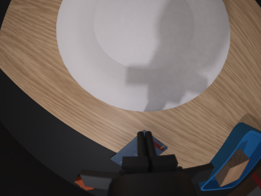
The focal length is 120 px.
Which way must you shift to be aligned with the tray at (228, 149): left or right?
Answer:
The tray at (228, 149)? right.
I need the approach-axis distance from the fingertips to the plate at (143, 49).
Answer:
The plate at (143, 49) is 34 millimeters ahead.
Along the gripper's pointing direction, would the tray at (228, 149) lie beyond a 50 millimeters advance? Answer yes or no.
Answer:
No
